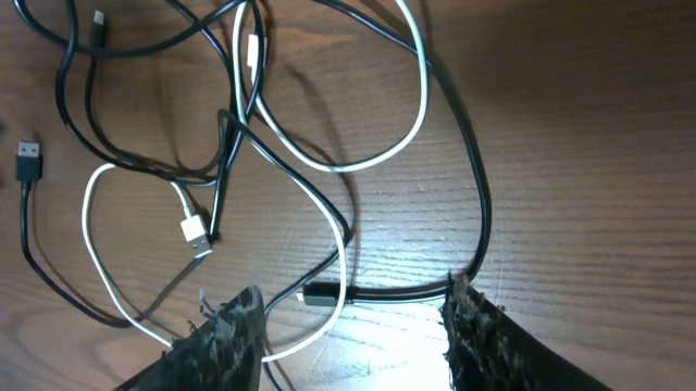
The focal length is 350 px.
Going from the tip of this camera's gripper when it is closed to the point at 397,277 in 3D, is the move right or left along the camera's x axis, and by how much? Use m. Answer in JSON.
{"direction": "right", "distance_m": 0.030}

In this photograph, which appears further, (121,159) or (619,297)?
(121,159)

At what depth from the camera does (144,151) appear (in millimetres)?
246

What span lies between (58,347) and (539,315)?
397 mm

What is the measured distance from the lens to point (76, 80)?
0.257 m

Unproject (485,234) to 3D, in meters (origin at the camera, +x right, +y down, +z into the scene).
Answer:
(0.071, 0.020, 0.177)

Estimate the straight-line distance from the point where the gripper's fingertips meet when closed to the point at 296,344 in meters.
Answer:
0.152

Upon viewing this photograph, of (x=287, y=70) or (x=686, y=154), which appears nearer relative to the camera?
(x=686, y=154)

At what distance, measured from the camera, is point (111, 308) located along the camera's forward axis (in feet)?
0.940

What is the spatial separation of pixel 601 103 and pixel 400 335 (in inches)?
6.03

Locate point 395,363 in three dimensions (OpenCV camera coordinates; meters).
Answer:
(0.030, 0.100, 0.207)

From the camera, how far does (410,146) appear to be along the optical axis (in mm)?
184

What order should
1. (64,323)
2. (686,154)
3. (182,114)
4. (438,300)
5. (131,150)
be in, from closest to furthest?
(686,154) → (438,300) → (182,114) → (131,150) → (64,323)

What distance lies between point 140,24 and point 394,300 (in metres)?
0.238

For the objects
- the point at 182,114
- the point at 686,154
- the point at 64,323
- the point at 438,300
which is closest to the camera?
the point at 686,154

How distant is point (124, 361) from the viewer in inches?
11.50

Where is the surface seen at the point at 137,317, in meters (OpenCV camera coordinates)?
(-0.164, 0.098, 0.278)

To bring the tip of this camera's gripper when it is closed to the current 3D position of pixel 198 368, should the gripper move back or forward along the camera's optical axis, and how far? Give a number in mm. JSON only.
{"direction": "back", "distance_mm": 27}

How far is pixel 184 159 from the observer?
23.5 cm

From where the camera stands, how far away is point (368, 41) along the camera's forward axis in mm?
182

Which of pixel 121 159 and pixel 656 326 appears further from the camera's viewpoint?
pixel 121 159

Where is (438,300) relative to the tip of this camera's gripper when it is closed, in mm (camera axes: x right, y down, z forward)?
(51, 23, 97)

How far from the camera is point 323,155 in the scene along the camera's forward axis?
201mm

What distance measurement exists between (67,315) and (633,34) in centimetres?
43.5

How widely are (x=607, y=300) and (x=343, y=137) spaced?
0.497ft

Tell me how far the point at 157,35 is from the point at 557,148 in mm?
243

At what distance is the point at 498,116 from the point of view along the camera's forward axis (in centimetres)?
16.7
